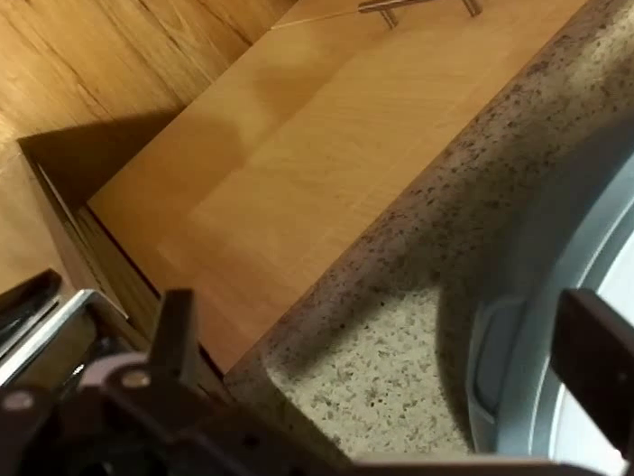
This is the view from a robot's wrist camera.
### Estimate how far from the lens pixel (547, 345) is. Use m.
0.224

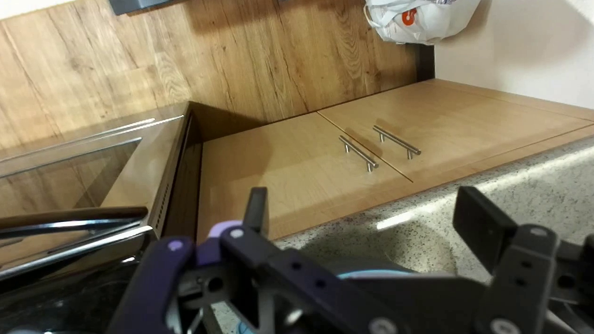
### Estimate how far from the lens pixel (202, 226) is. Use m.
0.662

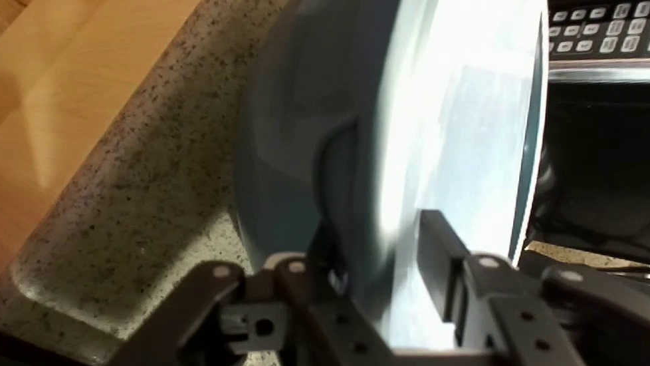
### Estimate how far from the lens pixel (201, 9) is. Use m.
0.298

